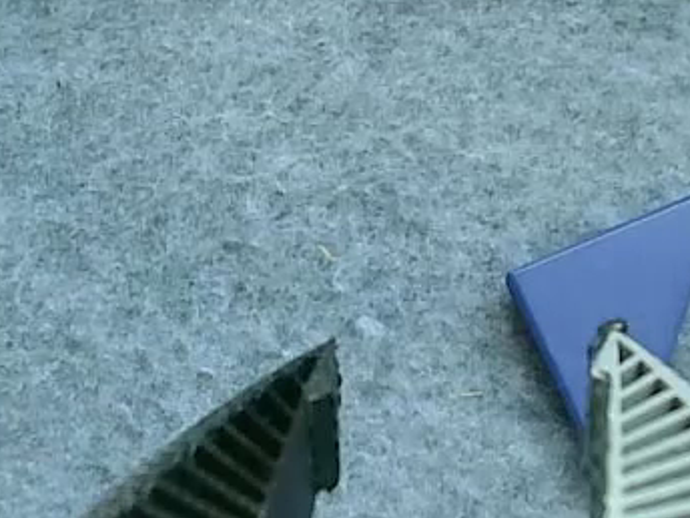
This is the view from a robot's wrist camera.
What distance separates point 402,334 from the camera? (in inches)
7.2
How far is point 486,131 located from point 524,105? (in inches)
0.4
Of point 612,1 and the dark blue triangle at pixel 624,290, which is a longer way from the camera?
point 612,1
